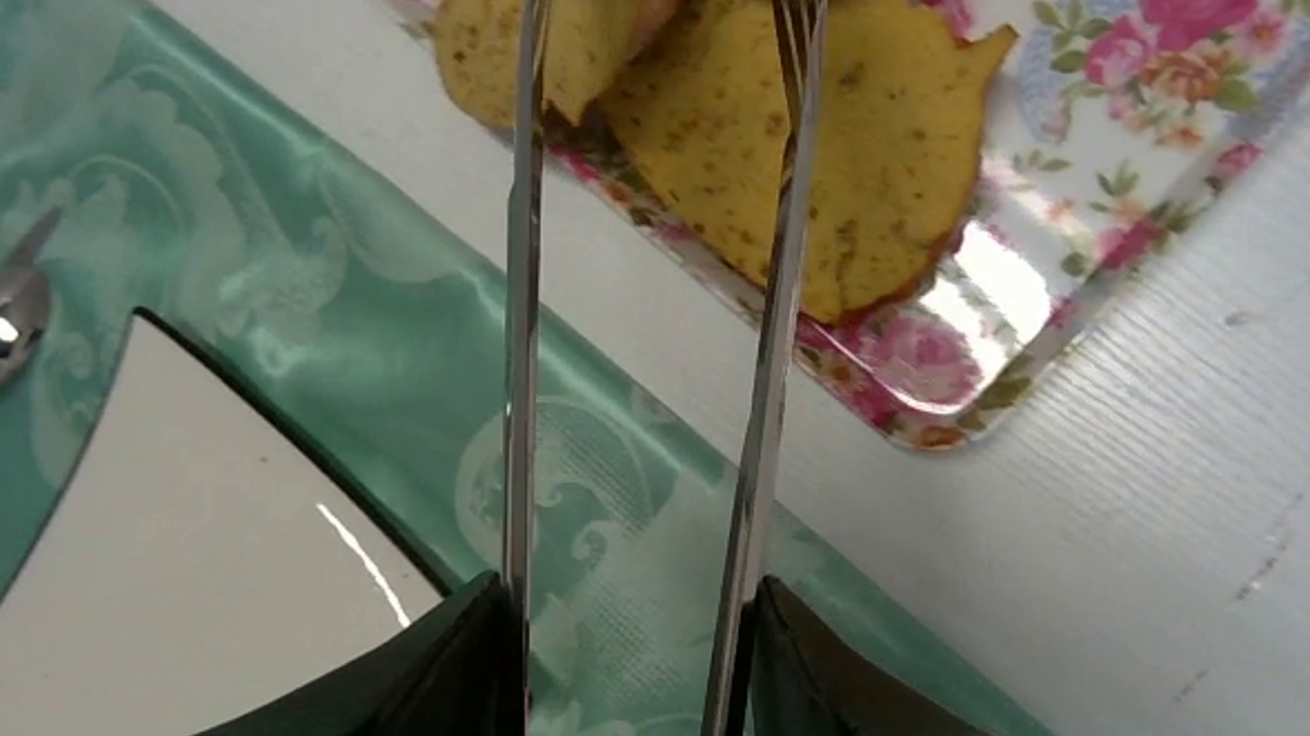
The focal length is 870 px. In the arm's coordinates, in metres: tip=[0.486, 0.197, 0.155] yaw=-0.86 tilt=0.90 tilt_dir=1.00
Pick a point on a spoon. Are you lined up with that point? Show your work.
Spoon: pixel (3, 316)
Spot straight below the gripper: (786, 535)
Gap right in the image: about -0.345 m
Gap up in the image: about 0.085 m
Image right, in the arm's axes = (cos(yaw), sin(yaw)) = (cos(-0.86), sin(-0.86)) = (0.652, -0.758)
Image up, in the arm's axes = (-sin(yaw), cos(yaw)) = (0.758, 0.652)
Move = gap right * image right + gap up * image up = -0.345 * (0.652, -0.758) + 0.085 * (0.758, 0.652) = (-0.161, 0.317) m
Goal = tip + move = (0.486, 0.197) + (-0.161, 0.317) = (0.325, 0.514) m
Distance to move = sqrt((-0.161)^2 + 0.317^2) = 0.356 m
Lined up (within 0.02 m)? 0.356 >= 0.02, so no
